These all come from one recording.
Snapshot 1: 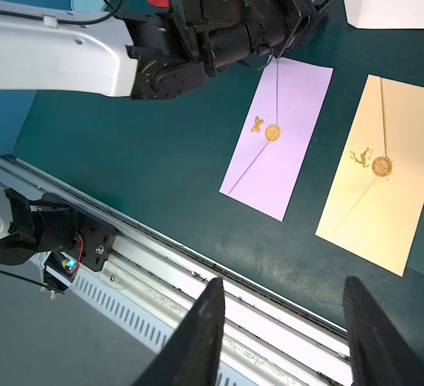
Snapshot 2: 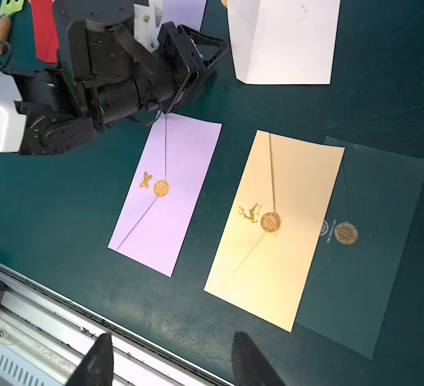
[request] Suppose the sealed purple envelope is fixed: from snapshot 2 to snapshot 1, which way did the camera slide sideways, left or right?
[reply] left
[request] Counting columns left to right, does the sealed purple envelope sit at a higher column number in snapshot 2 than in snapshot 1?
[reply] no
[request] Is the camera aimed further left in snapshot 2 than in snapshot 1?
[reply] no
